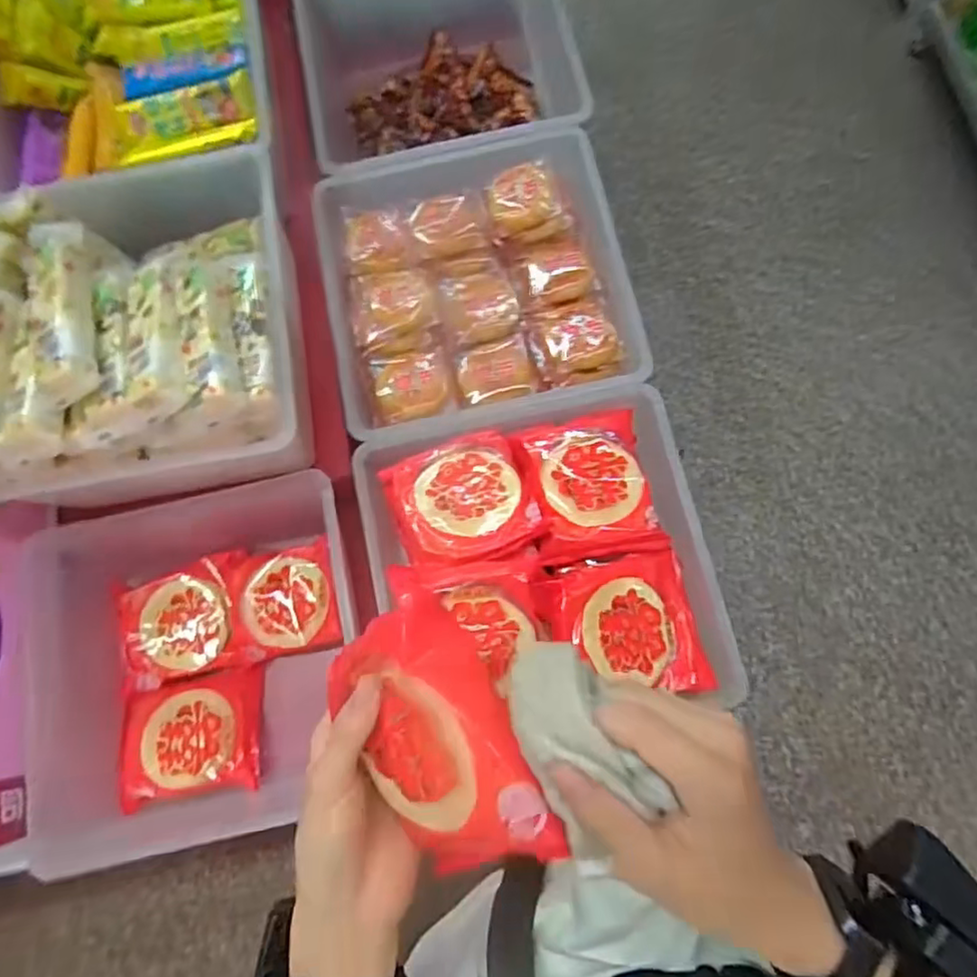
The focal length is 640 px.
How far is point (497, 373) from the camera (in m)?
0.646
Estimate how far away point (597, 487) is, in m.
0.589
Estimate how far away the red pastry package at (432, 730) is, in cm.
31.5
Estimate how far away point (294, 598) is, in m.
0.674
